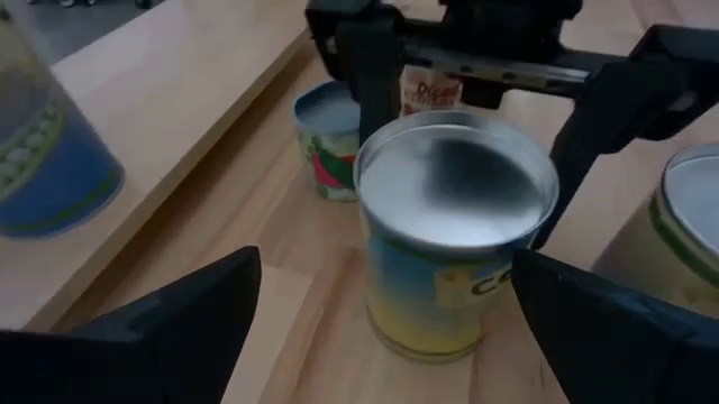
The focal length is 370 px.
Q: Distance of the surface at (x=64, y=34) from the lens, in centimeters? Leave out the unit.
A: 242.8
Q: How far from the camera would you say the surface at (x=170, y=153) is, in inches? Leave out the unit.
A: 9.1
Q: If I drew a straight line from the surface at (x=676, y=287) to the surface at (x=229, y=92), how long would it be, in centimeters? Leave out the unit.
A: 28.3
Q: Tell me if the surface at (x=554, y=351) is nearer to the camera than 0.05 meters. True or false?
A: false
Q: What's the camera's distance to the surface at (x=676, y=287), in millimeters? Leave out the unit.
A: 112
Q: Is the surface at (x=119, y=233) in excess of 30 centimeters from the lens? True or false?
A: false
